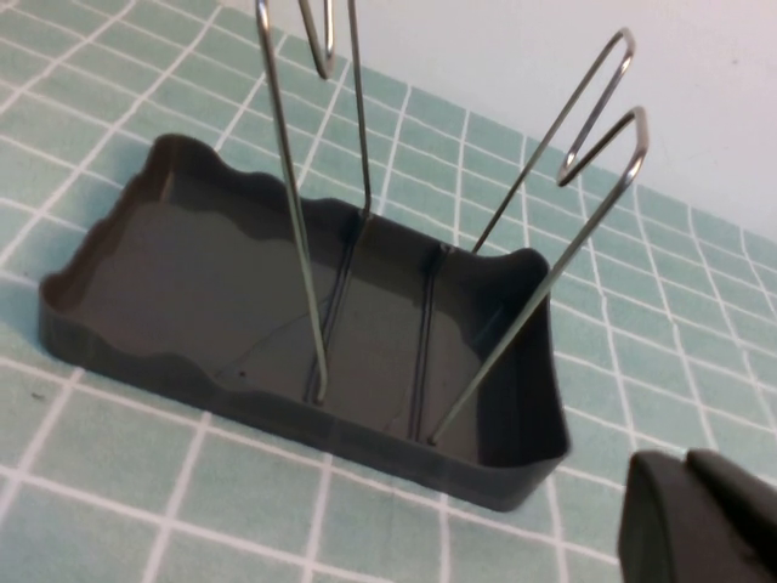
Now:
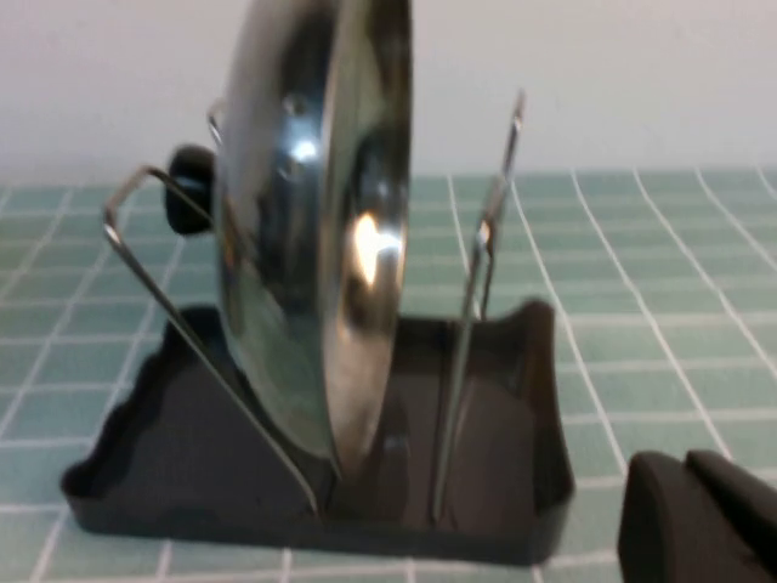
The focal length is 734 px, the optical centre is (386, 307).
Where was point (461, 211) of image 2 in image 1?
[466, 153]
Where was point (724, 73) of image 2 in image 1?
[755, 128]
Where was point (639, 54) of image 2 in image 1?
[691, 74]
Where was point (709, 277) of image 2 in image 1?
[670, 309]
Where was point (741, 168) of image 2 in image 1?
[726, 224]
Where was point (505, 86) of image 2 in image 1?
[556, 49]
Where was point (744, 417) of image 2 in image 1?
[664, 446]
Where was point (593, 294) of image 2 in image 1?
[563, 282]
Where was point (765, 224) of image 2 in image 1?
[732, 282]
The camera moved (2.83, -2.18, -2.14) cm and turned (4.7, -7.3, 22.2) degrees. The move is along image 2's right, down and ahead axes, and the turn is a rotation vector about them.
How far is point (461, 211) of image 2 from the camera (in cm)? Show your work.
In image 1: (466, 153)
Lens distortion: small
Corrected for the turn = (466, 153) rotated by (-4.7, 7.3, -22.2) degrees = (505, 175)
Parallax in x = 505 - 461 = 44 px
Pixels from centre = 505 - 386 = 119 px
Depth = (focal length * move right - pixels from centre * move ahead) / parallax = (734 * 2.83 - 119 * (-2.14)) / 44 = (2077.22 - (-254.66)) / 44 = 2331.88 / 44 = 53.0 cm
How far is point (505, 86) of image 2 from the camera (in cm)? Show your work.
In image 1: (556, 49)
Lens distortion: small
Corrected for the turn = (556, 49) rotated by (-4.7, 7.3, -22.2) degrees = (549, 45)
Parallax in x = 549 - 505 = 44 px
Pixels from centre = 549 - 386 = 163 px
Depth = (focal length * move right - pixels from centre * move ahead) / parallax = (734 * 2.83 - 163 * (-2.14)) / 44 = (2077.22 - (-348.82)) / 44 = 2426.04 / 44 = 55.1 cm
